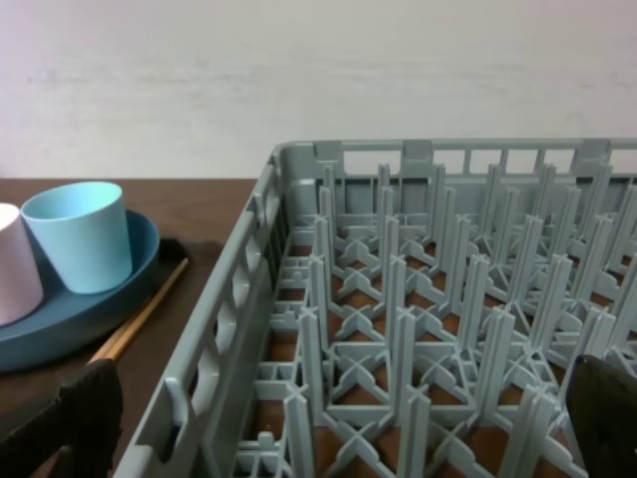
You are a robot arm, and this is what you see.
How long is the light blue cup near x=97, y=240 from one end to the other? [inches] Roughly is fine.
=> close to 4 inches
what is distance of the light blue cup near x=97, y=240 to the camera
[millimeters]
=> I'd estimate 352 millimeters.
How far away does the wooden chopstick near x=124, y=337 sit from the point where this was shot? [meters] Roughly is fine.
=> 0.33 meters.
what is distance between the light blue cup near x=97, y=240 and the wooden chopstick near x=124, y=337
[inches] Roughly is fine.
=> Best guess: 3 inches.
